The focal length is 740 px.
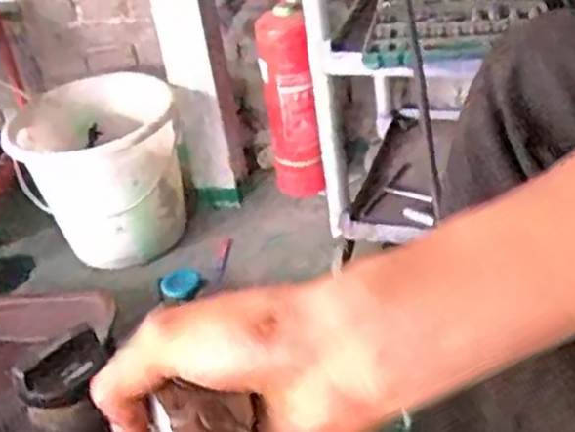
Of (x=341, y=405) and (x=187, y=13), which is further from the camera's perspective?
(x=187, y=13)

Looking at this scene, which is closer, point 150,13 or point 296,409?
point 296,409

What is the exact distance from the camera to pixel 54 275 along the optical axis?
1690mm

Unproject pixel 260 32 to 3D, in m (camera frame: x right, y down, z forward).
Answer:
(-0.063, -0.424, 1.719)

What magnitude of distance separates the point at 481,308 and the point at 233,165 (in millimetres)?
1668

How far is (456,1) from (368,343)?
45.35 inches

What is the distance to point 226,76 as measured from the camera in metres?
1.898

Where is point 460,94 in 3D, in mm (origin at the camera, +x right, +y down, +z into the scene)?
(287, -202, 1225)

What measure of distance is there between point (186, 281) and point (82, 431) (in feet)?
1.258

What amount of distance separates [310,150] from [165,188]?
1.165ft

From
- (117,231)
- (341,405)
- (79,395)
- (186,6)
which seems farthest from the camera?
(186,6)

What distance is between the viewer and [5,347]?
4.611 ft

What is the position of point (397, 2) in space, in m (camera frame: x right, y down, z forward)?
(0.200, -0.386, 1.337)

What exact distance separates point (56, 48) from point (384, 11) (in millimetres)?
1046

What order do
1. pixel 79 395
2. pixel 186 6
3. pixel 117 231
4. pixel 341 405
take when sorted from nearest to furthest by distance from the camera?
pixel 341 405 < pixel 79 395 < pixel 117 231 < pixel 186 6

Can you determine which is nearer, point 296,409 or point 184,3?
point 296,409

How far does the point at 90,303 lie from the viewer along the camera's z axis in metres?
1.427

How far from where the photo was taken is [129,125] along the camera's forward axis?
1.808 m

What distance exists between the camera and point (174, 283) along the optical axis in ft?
2.666

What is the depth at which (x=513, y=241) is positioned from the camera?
285mm

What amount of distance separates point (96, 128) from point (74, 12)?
1.332ft

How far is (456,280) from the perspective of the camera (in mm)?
278

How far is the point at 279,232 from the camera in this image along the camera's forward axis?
5.570ft
